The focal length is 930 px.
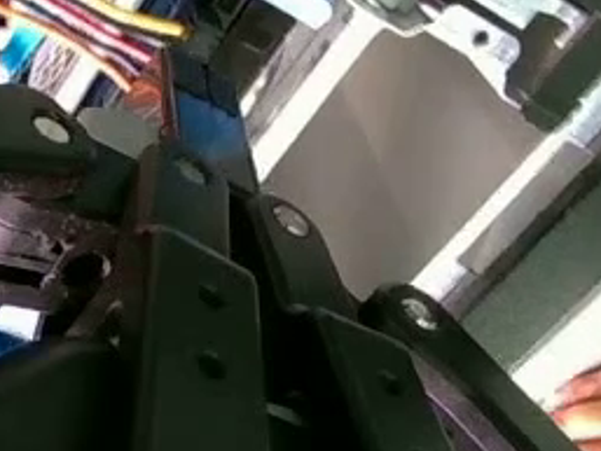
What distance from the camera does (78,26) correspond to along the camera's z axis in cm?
15.9

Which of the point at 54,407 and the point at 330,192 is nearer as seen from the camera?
the point at 54,407

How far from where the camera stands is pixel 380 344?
105 millimetres

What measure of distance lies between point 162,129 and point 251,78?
41 mm

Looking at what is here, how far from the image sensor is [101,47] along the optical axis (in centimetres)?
16.3

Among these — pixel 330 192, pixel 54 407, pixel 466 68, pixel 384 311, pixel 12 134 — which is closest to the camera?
pixel 54 407

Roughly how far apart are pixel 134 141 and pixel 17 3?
0.04 m

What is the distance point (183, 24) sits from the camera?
0.539ft

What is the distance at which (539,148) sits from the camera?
0.597 ft

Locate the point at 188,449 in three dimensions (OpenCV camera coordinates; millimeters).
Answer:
(-9, 18, 74)

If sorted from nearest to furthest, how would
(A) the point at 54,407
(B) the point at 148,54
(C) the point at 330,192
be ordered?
(A) the point at 54,407 < (B) the point at 148,54 < (C) the point at 330,192

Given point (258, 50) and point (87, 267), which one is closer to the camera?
point (87, 267)

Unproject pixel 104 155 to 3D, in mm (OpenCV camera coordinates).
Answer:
(-26, -9, 122)

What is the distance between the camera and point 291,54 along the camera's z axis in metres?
0.18

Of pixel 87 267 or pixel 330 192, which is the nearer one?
pixel 87 267

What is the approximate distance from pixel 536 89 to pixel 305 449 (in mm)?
99

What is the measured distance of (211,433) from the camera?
0.08 metres

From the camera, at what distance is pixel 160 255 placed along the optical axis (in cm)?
9.5

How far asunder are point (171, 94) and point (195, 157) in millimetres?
25

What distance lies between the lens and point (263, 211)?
0.13 metres

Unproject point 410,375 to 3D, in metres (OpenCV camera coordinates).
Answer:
(0.011, 0.016, 0.103)

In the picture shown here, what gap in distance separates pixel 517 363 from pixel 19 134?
5.06 inches
